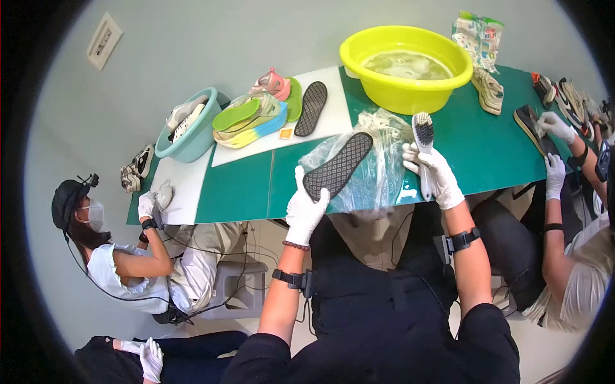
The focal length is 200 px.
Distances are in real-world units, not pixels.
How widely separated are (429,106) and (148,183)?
1398 mm

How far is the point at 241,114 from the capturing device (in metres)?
0.528

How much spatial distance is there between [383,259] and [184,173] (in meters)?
1.124

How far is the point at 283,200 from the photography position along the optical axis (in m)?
0.611

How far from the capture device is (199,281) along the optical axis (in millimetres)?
638

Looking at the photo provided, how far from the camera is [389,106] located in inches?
20.28

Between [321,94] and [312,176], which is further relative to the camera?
[321,94]

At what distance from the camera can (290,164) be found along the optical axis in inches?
23.89

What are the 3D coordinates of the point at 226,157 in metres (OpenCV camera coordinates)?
(-0.344, -0.115, 0.630)

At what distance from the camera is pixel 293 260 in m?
0.407

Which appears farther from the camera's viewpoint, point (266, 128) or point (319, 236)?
point (319, 236)

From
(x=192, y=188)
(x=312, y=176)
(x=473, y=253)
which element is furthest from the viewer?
(x=192, y=188)

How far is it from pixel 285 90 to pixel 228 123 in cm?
22.9

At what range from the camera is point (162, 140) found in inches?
24.39

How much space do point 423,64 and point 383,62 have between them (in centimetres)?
13.9

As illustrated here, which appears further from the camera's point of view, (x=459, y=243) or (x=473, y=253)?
(x=459, y=243)

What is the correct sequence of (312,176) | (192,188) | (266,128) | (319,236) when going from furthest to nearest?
(319,236), (192,188), (266,128), (312,176)

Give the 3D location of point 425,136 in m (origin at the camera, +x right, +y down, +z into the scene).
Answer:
(0.218, -0.114, 0.367)

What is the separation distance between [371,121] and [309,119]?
0.190m

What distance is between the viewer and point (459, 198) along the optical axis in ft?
1.144

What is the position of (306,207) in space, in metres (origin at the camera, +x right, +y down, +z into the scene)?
(-0.038, 0.038, 0.442)

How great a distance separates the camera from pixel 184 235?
0.823 meters

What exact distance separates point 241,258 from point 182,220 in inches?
18.18
